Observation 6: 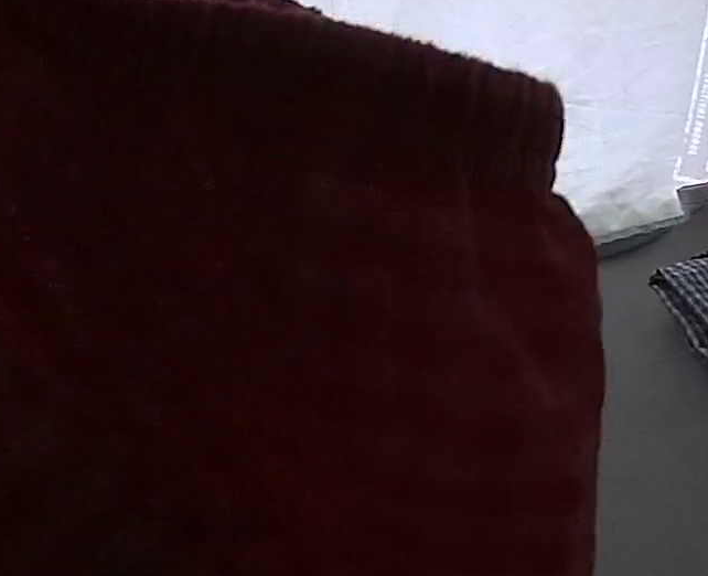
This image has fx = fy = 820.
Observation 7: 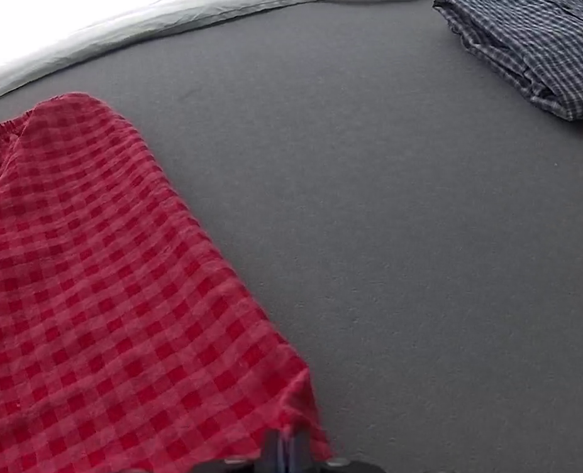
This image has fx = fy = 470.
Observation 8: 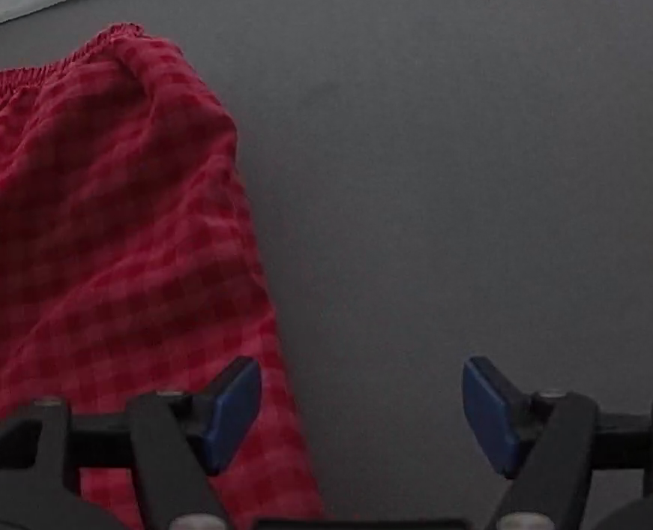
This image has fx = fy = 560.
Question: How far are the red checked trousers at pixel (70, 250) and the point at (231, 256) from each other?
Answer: 8.1 centimeters.

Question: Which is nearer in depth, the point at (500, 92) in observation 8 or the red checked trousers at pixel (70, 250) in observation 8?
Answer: The red checked trousers at pixel (70, 250) in observation 8.

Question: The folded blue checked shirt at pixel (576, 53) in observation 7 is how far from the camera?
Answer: 33.8 centimeters.

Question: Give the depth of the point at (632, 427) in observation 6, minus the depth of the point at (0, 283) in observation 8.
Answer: 31.6 centimeters.

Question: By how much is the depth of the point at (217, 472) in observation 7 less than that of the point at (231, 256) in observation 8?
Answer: 12.1 centimeters.

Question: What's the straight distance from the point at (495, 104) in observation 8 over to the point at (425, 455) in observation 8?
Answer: 18.5 centimeters.

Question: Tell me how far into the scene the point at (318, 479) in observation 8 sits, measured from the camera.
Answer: 18.7 centimeters.

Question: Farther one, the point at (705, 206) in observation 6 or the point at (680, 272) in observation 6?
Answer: The point at (705, 206) in observation 6.

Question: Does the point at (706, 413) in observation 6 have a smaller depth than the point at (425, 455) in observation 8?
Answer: No.

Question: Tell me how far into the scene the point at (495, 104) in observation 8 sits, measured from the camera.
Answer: 27.7 centimeters.

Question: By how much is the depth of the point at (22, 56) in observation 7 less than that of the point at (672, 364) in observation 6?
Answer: 12.7 centimeters.

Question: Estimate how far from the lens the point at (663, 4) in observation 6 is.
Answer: 70.3 centimeters.

